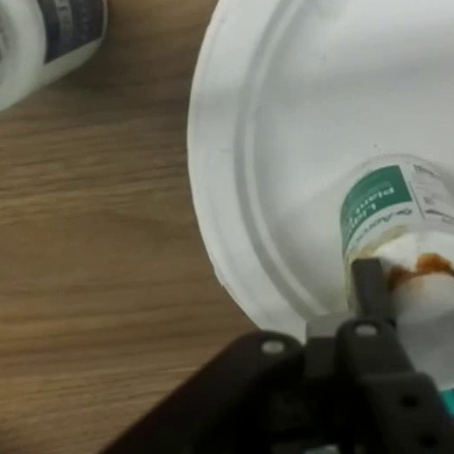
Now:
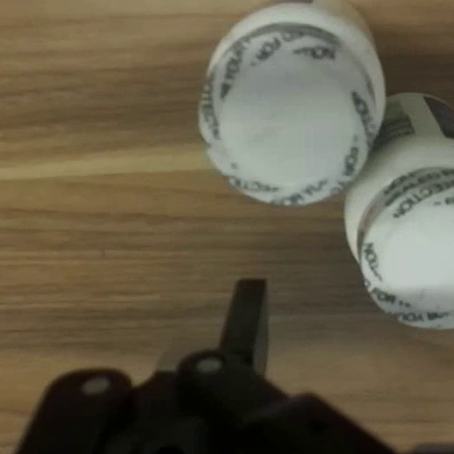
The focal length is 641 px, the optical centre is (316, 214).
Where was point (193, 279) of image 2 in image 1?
out of view
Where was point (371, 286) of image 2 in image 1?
out of view
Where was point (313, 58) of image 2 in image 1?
out of view
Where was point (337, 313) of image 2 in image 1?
[33, 195]
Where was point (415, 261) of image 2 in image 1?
out of view
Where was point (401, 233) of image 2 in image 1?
out of view
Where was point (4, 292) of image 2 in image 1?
out of view
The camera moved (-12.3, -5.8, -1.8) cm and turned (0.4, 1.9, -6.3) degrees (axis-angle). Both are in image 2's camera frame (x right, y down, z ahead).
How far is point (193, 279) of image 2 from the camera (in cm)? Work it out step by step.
In image 1: out of view, so can't triangulate
Depth by eye ≈ 25.5 cm
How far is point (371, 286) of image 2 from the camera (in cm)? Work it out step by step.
In image 1: out of view, so can't triangulate
Depth by eye ≈ 15.9 cm
